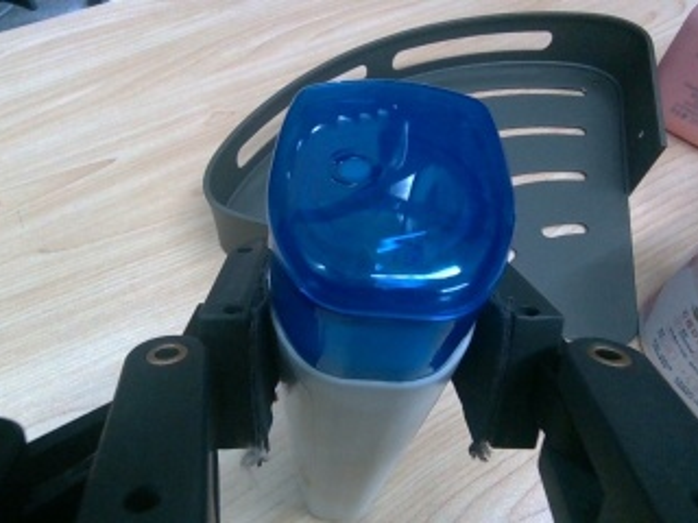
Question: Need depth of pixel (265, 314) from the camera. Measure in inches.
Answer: 3.2 in

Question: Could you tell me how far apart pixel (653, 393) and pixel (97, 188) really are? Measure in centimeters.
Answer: 29.6 cm

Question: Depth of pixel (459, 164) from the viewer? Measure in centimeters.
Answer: 7.8 cm

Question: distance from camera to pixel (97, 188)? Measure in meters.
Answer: 0.280 m

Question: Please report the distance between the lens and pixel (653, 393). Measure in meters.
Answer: 0.065 m

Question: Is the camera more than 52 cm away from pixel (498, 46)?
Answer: No

